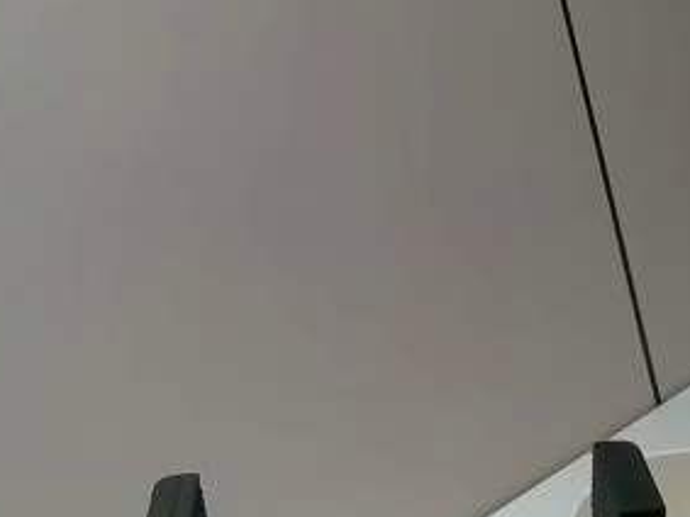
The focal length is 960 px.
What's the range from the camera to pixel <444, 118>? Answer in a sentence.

It's roughly 517 mm from the lens.

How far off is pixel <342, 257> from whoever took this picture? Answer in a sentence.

I'd say 506 mm.

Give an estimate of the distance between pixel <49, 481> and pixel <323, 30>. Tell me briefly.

Somewhere around 251 mm.

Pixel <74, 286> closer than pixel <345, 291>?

Yep.

